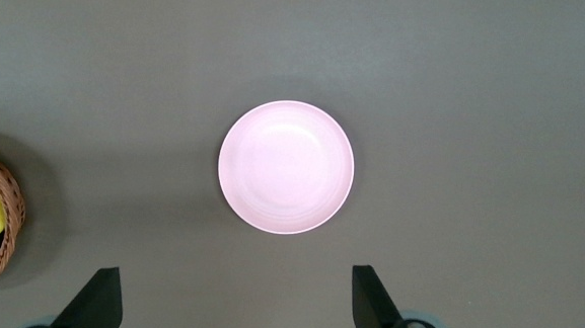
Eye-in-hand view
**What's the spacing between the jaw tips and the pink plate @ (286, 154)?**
42.1 centimeters

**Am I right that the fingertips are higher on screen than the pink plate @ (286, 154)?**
no

